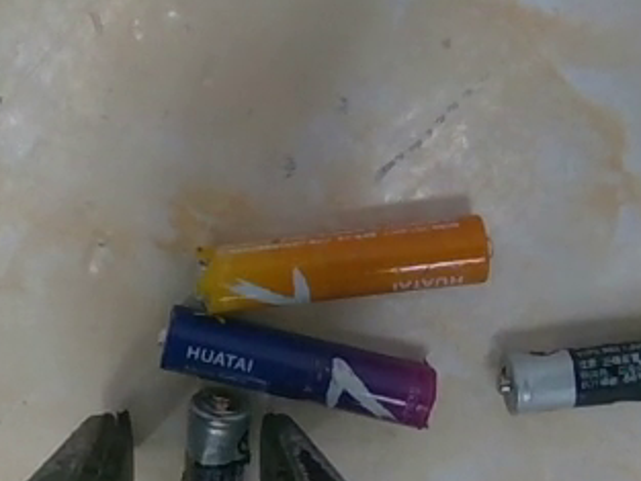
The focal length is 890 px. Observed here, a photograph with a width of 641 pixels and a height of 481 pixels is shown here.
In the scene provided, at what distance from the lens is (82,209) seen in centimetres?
13.4

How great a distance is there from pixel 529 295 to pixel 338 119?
0.136ft

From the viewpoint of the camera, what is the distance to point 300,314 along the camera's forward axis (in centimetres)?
14.1

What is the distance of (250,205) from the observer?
0.136 m

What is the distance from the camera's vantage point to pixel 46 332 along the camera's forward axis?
5.55 inches

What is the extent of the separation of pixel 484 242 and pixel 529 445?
0.140 feet

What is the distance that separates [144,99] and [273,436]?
0.172ft

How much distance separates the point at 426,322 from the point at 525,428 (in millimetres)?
27

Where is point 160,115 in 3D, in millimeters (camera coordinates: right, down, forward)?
(-24, -18, 131)

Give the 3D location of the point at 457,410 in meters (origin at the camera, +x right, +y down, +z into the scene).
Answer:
(0.022, 0.029, 0.150)

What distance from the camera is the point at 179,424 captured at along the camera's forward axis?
0.485 feet

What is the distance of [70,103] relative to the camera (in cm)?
12.9

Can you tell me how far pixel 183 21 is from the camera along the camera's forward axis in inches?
4.98

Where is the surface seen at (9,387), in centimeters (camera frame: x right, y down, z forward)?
(-5.3, 2.5, 14.4)

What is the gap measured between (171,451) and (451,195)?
2.51 inches

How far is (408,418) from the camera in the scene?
0.458 feet

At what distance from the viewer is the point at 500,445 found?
153 mm

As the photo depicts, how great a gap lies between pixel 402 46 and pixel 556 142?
0.027 m
